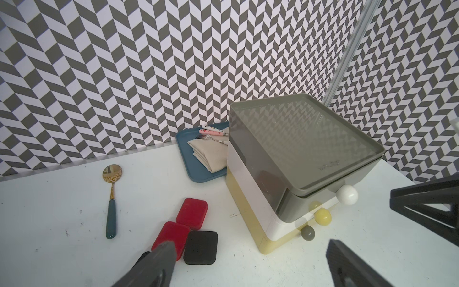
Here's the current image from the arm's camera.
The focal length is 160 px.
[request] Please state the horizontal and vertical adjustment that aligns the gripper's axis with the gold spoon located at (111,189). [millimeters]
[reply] left by 315 mm, down by 162 mm
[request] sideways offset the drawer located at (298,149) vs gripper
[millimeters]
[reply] right by 88 mm
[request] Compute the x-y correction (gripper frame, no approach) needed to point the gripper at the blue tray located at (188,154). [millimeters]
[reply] left by 159 mm, down by 138 mm
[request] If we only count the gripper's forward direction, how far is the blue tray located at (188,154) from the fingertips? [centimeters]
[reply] approximately 37.1 cm
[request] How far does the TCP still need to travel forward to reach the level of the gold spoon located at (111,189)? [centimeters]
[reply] approximately 24.6 cm
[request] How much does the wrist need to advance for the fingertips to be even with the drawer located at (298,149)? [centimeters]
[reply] approximately 15.9 cm
